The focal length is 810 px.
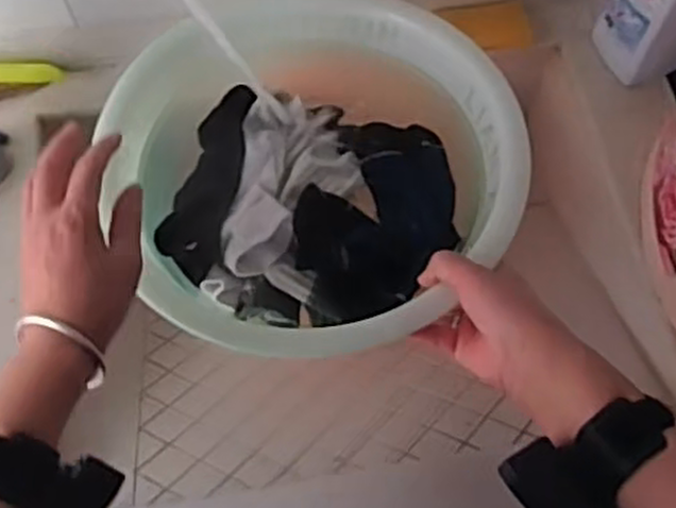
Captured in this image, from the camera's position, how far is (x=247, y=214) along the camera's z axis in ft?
2.098

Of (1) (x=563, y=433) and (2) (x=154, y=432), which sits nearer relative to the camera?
(1) (x=563, y=433)

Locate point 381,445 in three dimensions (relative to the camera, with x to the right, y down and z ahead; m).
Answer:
(0.037, 0.170, 0.739)

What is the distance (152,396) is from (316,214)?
280mm

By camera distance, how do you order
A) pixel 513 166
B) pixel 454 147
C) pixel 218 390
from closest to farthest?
pixel 513 166
pixel 454 147
pixel 218 390

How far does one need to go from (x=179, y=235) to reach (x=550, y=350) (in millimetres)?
308

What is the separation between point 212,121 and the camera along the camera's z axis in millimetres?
744

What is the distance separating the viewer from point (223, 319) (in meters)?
0.688

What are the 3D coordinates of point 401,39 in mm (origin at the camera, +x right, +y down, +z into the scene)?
(54, -186, 694)

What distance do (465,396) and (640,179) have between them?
0.266 m

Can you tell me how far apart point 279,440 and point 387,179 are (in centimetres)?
25.8

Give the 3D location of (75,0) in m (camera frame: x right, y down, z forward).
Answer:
(-0.256, -0.248, 0.769)

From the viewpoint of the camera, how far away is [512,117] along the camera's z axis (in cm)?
63.9

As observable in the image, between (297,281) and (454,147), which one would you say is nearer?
(297,281)

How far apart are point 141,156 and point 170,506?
11.62 inches

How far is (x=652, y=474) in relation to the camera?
0.465 meters

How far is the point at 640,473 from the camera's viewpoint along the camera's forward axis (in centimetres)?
46.9

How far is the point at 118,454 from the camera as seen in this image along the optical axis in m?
0.740

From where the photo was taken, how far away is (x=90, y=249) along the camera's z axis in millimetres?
496

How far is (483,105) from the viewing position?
663 mm

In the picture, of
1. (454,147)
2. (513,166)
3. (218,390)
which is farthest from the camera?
(218,390)

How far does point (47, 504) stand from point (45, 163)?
209 millimetres

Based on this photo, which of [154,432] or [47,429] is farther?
[154,432]
